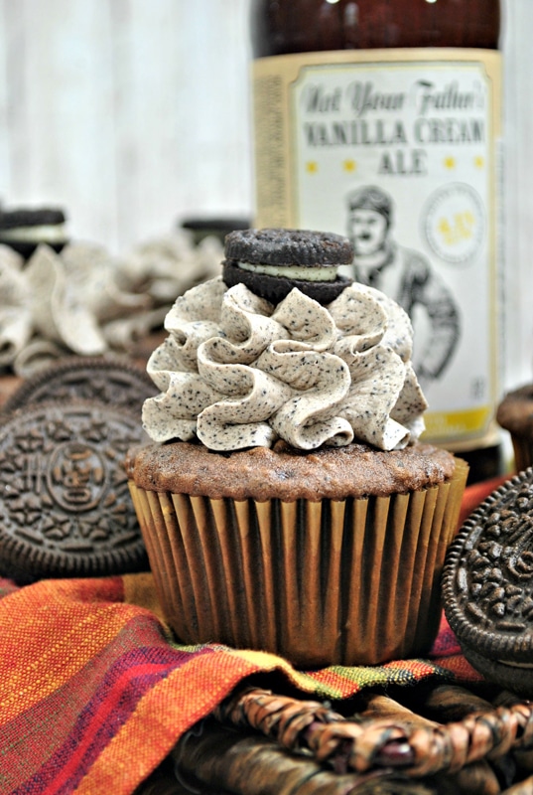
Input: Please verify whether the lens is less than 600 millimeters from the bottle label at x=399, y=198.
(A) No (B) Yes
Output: B
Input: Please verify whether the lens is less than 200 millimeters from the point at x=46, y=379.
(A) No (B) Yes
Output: A
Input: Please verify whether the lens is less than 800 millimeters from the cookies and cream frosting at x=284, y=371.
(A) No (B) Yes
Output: B
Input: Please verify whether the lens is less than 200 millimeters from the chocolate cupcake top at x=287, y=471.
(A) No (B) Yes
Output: A
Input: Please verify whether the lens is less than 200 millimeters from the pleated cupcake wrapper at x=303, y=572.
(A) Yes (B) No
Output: B
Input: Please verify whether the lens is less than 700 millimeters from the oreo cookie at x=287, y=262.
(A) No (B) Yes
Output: B
